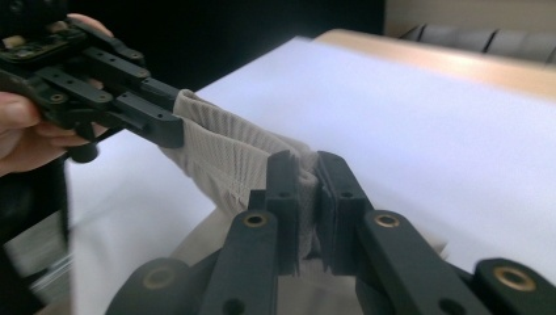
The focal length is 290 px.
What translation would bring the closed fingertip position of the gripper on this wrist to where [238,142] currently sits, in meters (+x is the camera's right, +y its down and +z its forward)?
(-0.028, -0.014, 0.029)

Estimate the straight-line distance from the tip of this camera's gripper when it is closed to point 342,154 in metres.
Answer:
0.218

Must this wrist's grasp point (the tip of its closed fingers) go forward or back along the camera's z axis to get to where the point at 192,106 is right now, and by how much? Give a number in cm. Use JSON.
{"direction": "forward", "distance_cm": 5.3}

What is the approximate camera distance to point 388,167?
0.289 metres

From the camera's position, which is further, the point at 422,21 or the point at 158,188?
the point at 422,21

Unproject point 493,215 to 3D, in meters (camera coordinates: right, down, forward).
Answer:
(0.173, 0.047, 0.226)

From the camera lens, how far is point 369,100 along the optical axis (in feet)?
1.253

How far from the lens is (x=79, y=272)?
0.298 meters

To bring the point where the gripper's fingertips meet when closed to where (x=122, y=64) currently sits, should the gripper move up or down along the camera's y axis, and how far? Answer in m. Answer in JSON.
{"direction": "up", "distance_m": 0.069}

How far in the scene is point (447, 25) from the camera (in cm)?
136.8

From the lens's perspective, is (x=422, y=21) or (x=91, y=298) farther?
(x=422, y=21)

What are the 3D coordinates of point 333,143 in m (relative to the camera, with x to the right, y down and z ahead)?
(0.066, -0.016, 0.338)

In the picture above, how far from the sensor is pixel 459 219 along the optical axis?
0.758ft

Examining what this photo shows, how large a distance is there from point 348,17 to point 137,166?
1130mm

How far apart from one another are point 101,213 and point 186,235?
0.144 m

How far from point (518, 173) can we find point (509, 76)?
0.207 meters

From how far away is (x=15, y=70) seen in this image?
0.168 m

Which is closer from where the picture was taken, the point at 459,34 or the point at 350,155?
the point at 350,155

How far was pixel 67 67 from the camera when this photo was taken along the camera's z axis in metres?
0.190

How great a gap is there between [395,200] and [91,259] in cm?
32.2

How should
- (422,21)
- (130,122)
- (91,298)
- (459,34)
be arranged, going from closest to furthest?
(130,122) < (91,298) < (422,21) < (459,34)

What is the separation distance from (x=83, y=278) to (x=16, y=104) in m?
0.204

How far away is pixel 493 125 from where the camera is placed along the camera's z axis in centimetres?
29.5

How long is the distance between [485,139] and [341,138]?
144mm

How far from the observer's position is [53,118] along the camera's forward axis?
170 mm

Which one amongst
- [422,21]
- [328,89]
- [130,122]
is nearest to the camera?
[130,122]

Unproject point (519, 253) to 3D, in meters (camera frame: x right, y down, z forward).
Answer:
(0.173, 0.069, 0.202)
